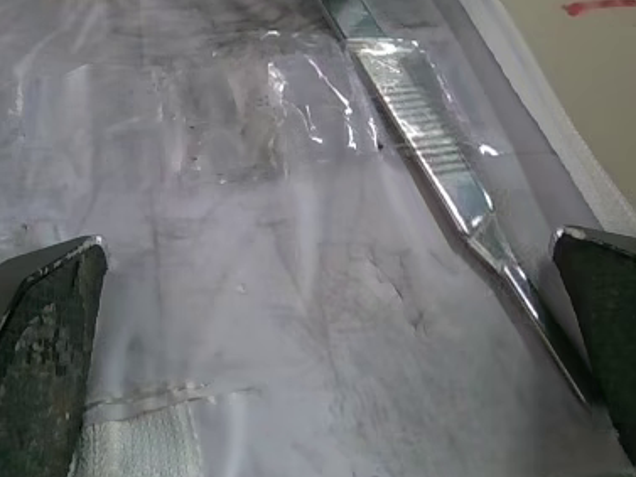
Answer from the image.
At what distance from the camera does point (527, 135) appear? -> 123 millimetres.
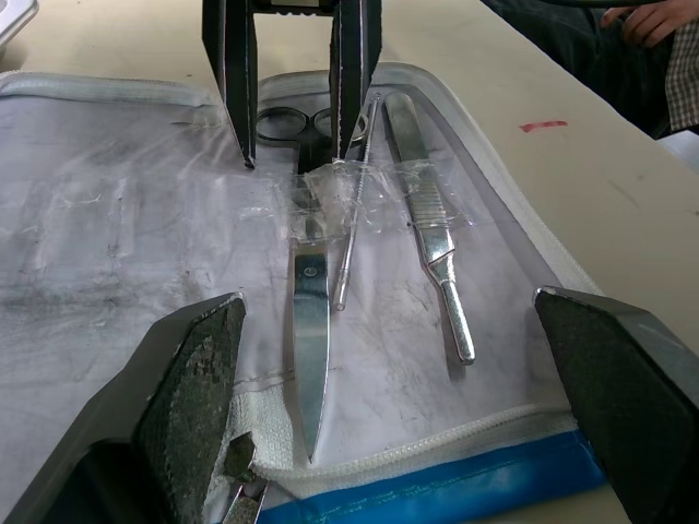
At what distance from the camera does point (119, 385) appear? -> 62 millimetres.
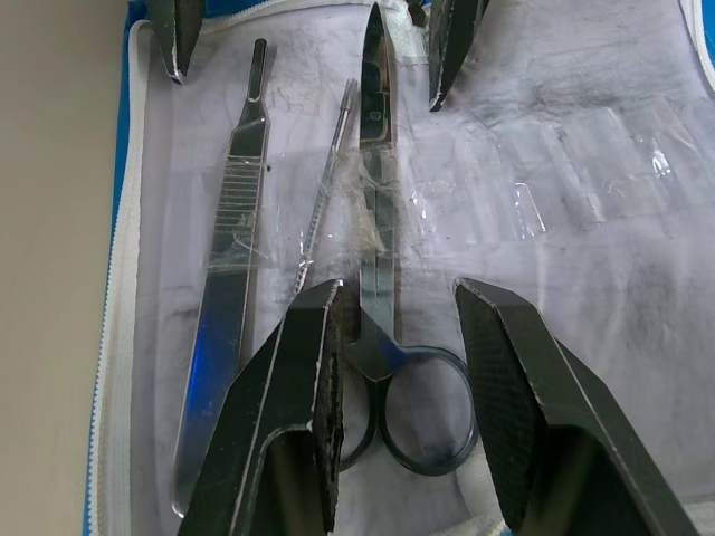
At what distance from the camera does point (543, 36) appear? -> 137 millimetres.
